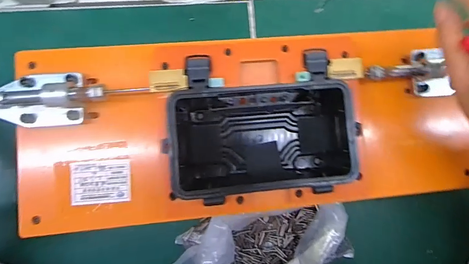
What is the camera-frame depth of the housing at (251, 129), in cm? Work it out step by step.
Opposite edges: (167, 127), (355, 127)
Physical span across the view ≈ 20.0 cm
Span in pixels = 355 − 167 = 188 px
Focal length ≈ 310 px
Depth = focal length × physical span / span in pixels = 310 × 20.0 / 188 = 33.0 cm
